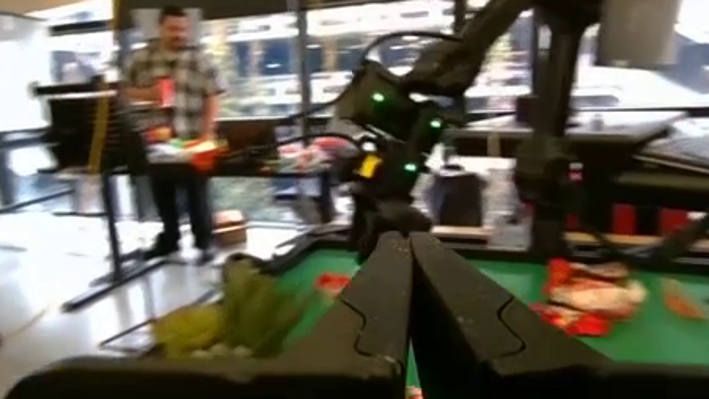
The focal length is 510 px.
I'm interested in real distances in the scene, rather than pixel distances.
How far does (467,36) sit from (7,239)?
4299 mm

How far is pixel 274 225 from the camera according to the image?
3.808m

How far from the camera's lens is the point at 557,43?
69.4 centimetres

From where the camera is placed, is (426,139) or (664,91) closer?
(426,139)

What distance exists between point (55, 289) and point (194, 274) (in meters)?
0.788

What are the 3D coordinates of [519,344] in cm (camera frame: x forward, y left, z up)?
(6.3, -2.0, -1.8)

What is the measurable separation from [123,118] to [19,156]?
2357 millimetres

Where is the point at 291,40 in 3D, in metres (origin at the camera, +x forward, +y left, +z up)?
(3.517, 0.446, 1.122)

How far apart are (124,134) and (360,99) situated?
2029 mm

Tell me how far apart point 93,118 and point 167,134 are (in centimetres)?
46.9

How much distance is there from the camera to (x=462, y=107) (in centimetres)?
61.2

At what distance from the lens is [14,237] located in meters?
3.857

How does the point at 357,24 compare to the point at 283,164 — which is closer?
the point at 283,164

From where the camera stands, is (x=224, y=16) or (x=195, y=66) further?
(x=224, y=16)

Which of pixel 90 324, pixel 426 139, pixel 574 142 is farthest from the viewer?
pixel 90 324

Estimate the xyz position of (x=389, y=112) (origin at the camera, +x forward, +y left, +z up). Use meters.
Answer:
(0.566, -0.038, 0.098)

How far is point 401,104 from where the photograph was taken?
567 mm

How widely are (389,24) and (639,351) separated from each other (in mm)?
3210

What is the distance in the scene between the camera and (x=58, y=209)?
4163 mm

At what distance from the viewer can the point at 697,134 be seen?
1.220 m

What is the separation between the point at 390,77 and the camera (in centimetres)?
56.5

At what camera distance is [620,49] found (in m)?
1.009

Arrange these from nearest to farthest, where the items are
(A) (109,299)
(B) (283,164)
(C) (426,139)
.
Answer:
1. (C) (426,139)
2. (B) (283,164)
3. (A) (109,299)
